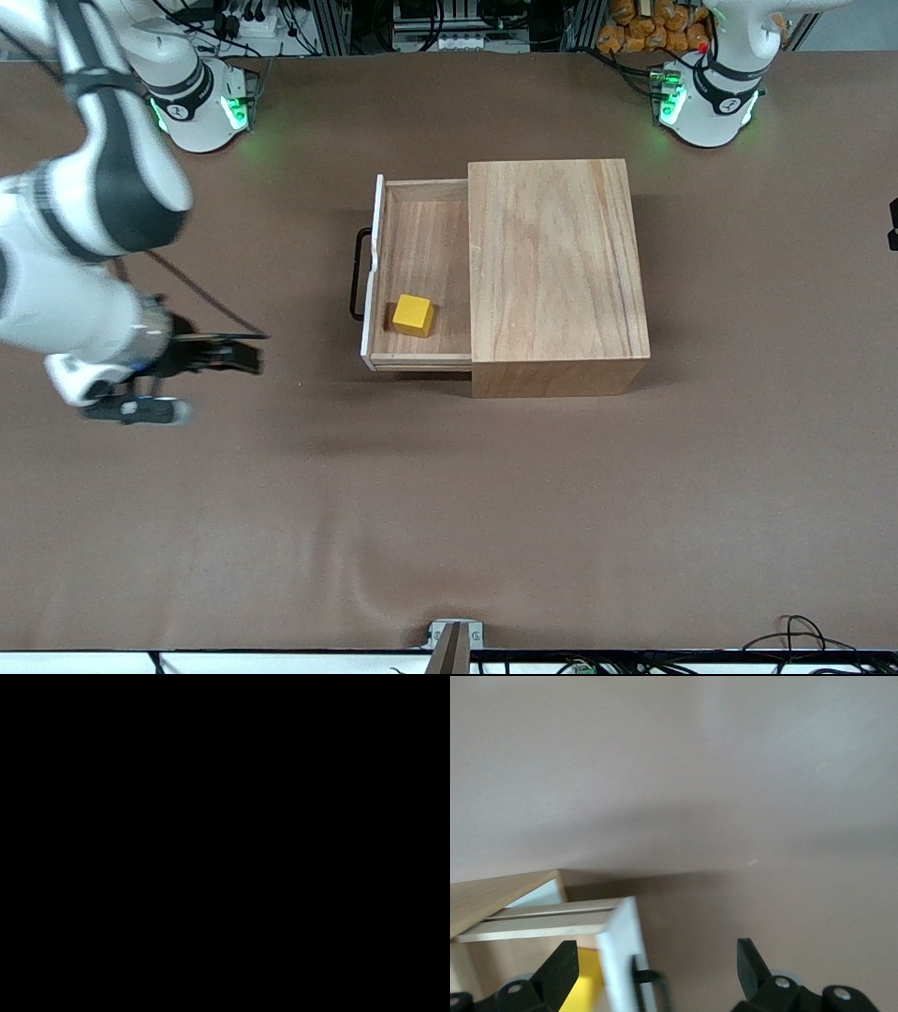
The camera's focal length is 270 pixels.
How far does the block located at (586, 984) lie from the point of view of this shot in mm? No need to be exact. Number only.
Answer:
293
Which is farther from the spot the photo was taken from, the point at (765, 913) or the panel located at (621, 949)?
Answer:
point at (765, 913)
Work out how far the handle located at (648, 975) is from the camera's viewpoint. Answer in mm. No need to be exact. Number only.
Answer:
294
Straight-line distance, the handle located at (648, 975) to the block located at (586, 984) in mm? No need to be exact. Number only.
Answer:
68
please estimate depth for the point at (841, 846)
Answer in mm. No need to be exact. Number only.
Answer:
358
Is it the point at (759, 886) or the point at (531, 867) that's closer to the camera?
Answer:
point at (759, 886)
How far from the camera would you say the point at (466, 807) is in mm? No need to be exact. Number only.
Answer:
456
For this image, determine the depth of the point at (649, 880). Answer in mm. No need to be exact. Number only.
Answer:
422
